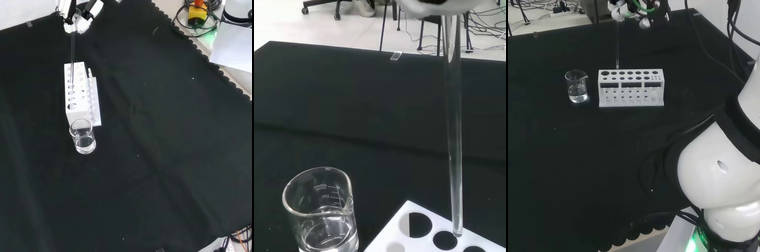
farther from camera (the surface at (x=324, y=63) vs the surface at (x=437, y=226)): The surface at (x=324, y=63).
farther from camera (the surface at (x=298, y=131) vs the white test tube rack at (x=453, y=246)): The surface at (x=298, y=131).
farther from camera (the surface at (x=370, y=73) vs the surface at (x=423, y=34)): The surface at (x=423, y=34).
farther from camera (the surface at (x=272, y=146) vs the surface at (x=392, y=71)): The surface at (x=392, y=71).
3D distance between the white test tube rack at (x=453, y=246) and the surface at (x=423, y=34): 2572 millimeters.
